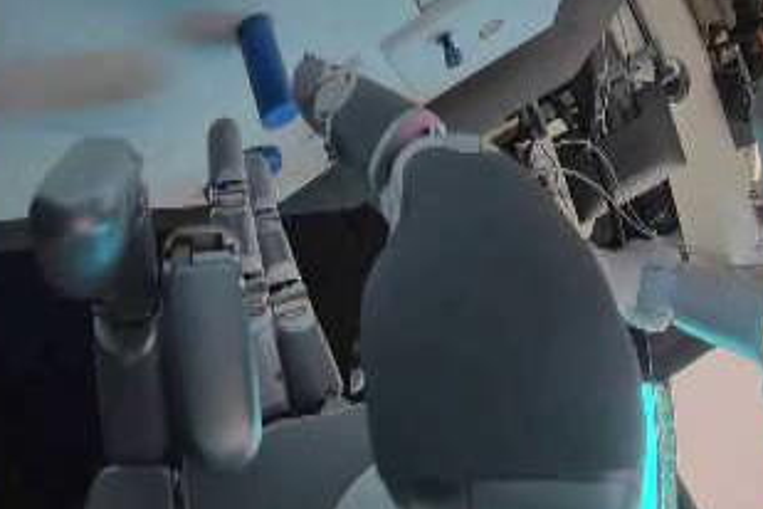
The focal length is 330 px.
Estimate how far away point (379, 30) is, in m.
0.197
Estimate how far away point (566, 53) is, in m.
0.426
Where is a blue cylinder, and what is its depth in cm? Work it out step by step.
Pixel: (255, 33)
Edge pixels: (250, 15), (281, 124)
Apparent span = √((281 − 250)² + (124 − 15)²) = 113 px
Real span ≈ 4.3 cm
Depth = focal length × real span / apparent span = 330 × 4.3 / 113 = 12.6 cm
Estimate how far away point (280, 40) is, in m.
0.163
